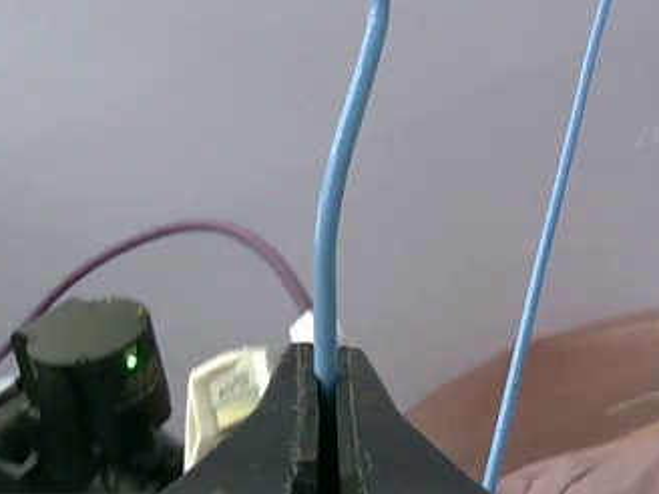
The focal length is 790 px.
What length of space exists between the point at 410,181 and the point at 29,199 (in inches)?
14.73

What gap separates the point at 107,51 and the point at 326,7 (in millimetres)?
210

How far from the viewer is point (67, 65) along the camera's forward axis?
74.1 centimetres

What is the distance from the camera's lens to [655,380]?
0.805 meters

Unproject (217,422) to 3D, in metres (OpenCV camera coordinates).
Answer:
(-0.043, 0.069, 0.306)

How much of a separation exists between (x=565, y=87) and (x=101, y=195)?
470mm

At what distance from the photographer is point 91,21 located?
28.89 inches

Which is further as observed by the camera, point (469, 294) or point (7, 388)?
point (469, 294)

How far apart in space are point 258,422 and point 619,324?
77.6 centimetres

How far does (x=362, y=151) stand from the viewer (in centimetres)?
78.0

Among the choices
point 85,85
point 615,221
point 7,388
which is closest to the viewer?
point 7,388

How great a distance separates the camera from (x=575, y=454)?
0.764 meters

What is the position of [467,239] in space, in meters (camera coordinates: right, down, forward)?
(0.141, -0.007, 0.809)

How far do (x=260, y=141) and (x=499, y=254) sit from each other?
27.0 cm

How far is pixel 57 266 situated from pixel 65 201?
0.066 meters

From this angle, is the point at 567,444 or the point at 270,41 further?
the point at 567,444

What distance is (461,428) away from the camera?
0.810 m

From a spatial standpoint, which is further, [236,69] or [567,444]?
[567,444]

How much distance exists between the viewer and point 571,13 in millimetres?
766

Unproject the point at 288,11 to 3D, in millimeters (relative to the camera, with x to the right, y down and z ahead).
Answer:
(-39, -222, 746)

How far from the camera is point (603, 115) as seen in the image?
0.790 m

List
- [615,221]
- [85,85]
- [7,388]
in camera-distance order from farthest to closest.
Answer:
1. [615,221]
2. [85,85]
3. [7,388]

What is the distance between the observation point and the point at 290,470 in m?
0.087
